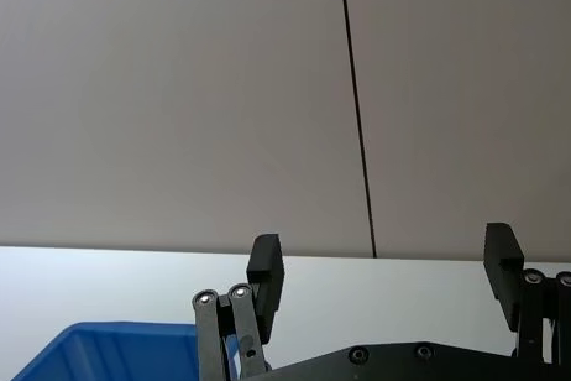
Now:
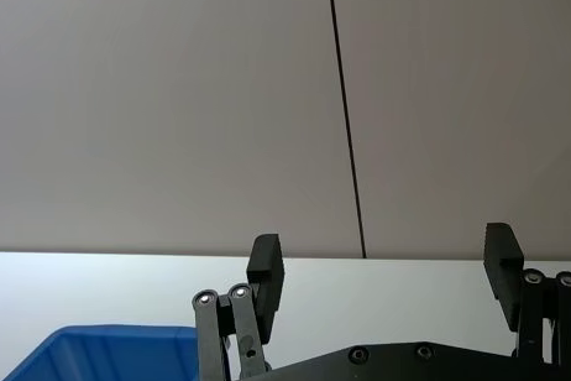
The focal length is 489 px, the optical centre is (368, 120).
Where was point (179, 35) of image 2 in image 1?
[191, 33]
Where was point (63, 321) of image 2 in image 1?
[73, 317]
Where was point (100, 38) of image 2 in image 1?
[112, 36]
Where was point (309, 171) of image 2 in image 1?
[319, 170]
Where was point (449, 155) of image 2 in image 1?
[460, 155]
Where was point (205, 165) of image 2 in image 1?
[216, 163]
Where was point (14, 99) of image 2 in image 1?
[27, 96]
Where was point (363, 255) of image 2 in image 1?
[374, 254]
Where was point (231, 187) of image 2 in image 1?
[241, 185]
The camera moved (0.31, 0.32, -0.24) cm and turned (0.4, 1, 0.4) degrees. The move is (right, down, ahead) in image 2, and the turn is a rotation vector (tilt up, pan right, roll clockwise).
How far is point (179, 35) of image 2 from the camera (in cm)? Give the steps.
In image 1: (191, 33)
Lens distortion: small
With the camera's turn undone = (191, 33) rotated by (-0.4, -1, -0.4) degrees = (181, 37)
Parallax in x = 181 - 179 = 2 px, too small to triangulate
Depth ~ 59.6 cm
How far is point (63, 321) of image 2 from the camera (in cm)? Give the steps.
In image 1: (73, 317)
Lens distortion: small
With the camera's turn undone = (73, 317) rotated by (-0.4, -1, -0.4) degrees = (62, 325)
Parallax in y = 325 - 321 = 4 px, too small to triangulate
Depth ~ 58.1 cm
